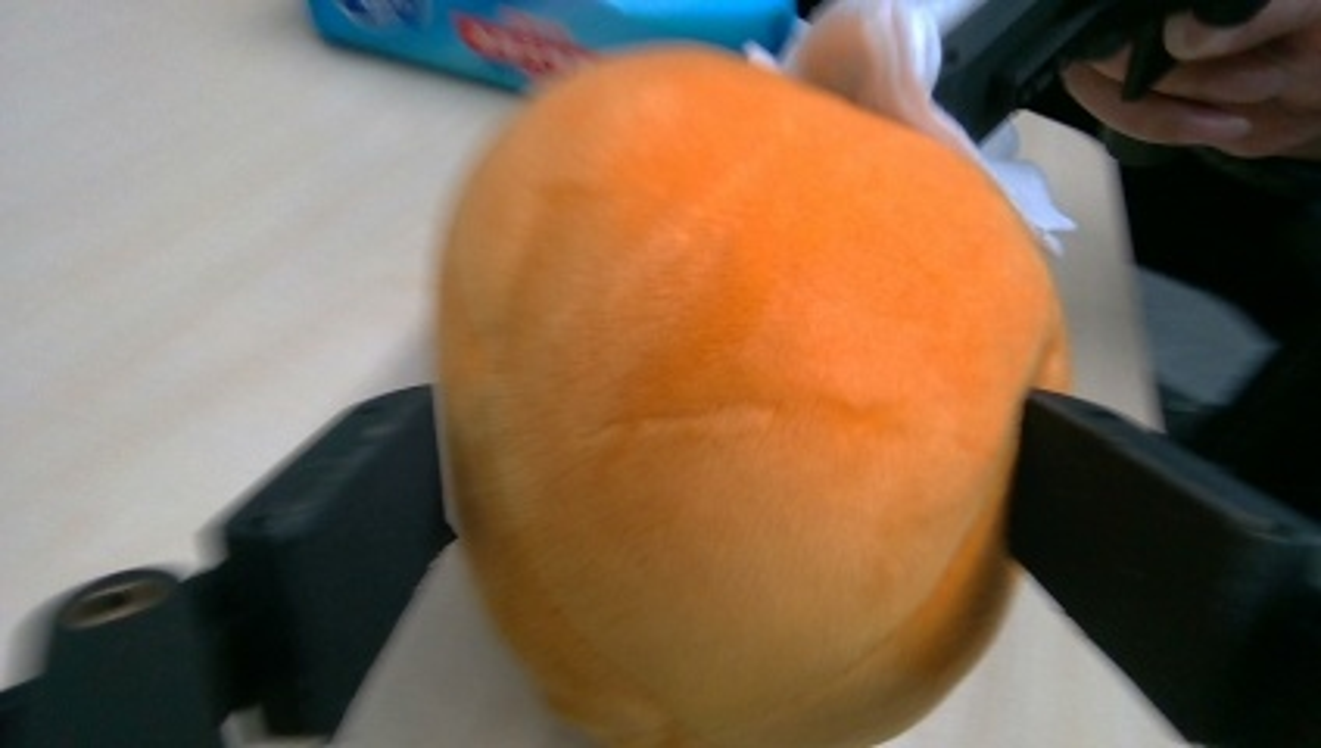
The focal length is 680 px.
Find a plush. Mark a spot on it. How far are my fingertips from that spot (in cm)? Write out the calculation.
Where the fingertips would meet: pixel (718, 419), depth ≈ 11.4 cm
Plush: pixel (733, 406), depth ≈ 7.5 cm
Forward = object depth - fingertip depth = 7.5 - 11.4 = -3.9 cm
Right of the fingertips ≈ -0.1 cm
Down from the fingertips ≈ -0.4 cm
Distance = sqrt(forward^2 + right^2 + down^2) = sqrt((-3.9)^2 + (-0.1)^2 + (-0.4)^2) = 3.9 cm
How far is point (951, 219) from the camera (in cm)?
8.6
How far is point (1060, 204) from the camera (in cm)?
33.5
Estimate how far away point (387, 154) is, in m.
0.244
